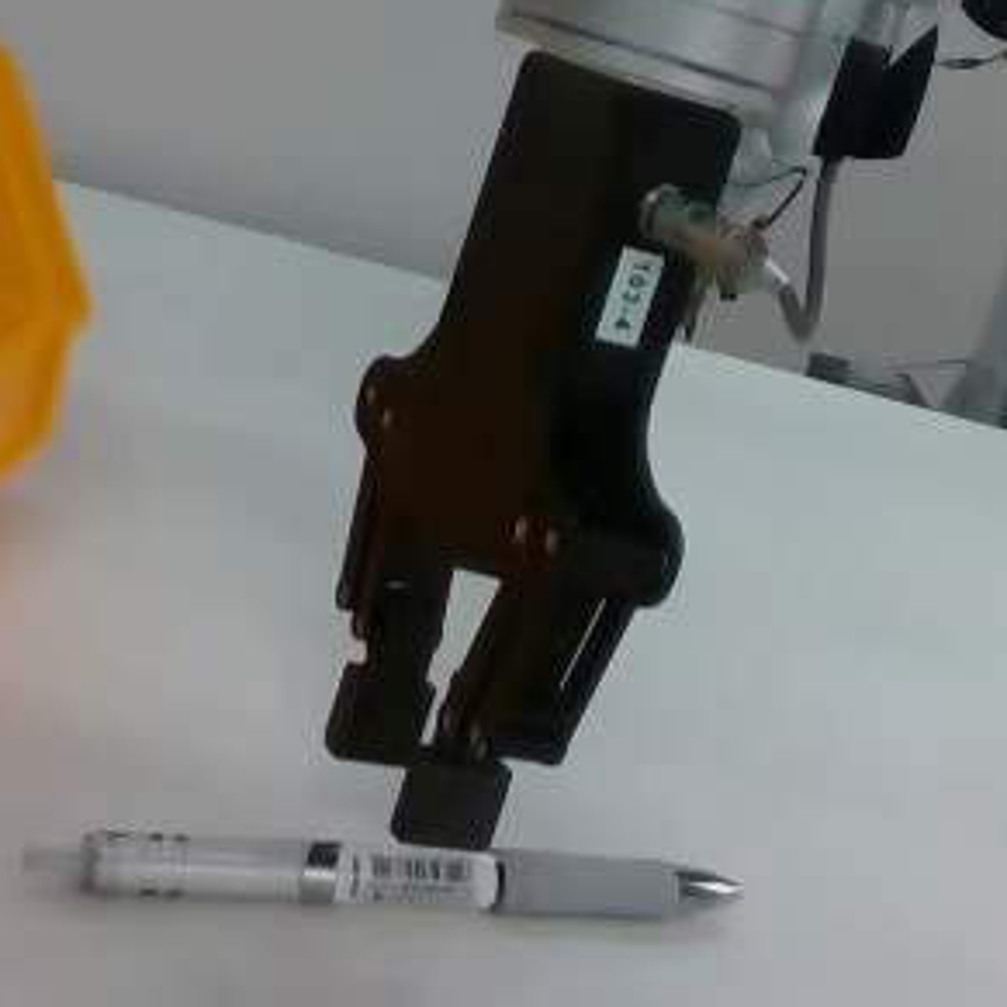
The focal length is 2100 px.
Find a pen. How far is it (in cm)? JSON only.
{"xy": [209, 863], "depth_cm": 40.9}
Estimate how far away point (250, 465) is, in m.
0.617
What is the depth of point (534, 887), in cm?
43.5
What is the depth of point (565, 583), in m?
0.365
